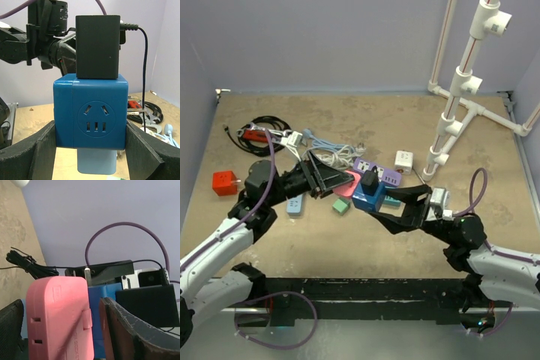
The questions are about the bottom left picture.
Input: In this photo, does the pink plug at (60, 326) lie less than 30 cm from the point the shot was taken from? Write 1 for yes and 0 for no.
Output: 1
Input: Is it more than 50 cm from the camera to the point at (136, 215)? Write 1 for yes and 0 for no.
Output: 1
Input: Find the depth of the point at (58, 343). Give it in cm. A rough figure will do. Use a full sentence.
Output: The depth of the point at (58, 343) is 12 cm.
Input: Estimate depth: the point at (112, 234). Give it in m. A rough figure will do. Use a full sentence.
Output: The depth of the point at (112, 234) is 0.75 m.
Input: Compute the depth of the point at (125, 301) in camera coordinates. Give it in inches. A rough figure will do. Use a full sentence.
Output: From where the picture was taken, the point at (125, 301) is about 8 in away.
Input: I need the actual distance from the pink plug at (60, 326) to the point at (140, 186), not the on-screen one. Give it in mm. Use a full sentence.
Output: As the crow flies, the pink plug at (60, 326) to the point at (140, 186) is 659 mm.
